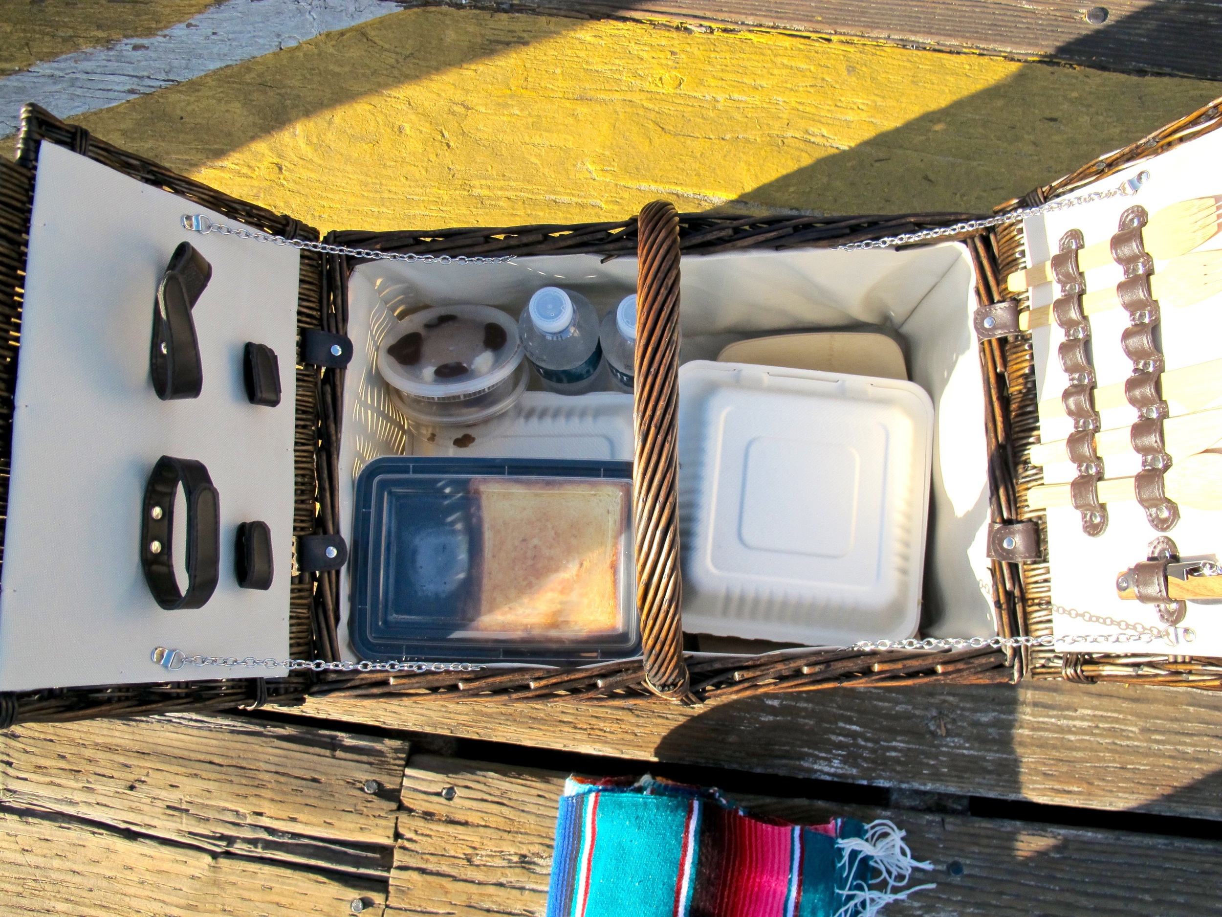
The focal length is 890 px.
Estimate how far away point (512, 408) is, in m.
0.731
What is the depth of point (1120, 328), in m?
0.566
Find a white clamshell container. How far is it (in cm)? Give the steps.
Pixel: (802, 503)
Opposite edges: (773, 368), (834, 644)
Span in pixels = √((834 - 773)² + (644 - 368)²) = 283 px
Real span ≈ 21.8 cm
Depth = focal length × real span / span in pixels = 890 × 21.8 / 283 = 68.6 cm
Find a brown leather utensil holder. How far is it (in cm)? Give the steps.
Pixel: (1144, 370)
Opposite edges: (1129, 209), (1159, 529)
Span in pixels = √((1159 - 1129)² + (529 - 209)²) = 321 px
Real span ≈ 19.5 cm
Depth = focal length × real span / span in pixels = 890 × 19.5 / 321 = 54.1 cm
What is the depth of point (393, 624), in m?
0.676
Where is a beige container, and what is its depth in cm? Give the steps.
Pixel: (825, 353)
Opposite edges: (725, 348), (903, 356)
Span in pixels = √((903 - 725)² + (356 - 348)²) = 178 px
Real span ≈ 14.6 cm
Depth = focal length × real span / span in pixels = 890 × 14.6 / 178 = 73.0 cm
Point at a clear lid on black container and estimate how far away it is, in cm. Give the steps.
Pixel: (494, 561)
Opposite edges: (352, 556), (633, 564)
Span in pixels = √((633 - 352)² + (564 - 556)²) = 281 px
Real span ≈ 21.3 cm
Depth = focal length × real span / span in pixels = 890 × 21.3 / 281 = 67.5 cm
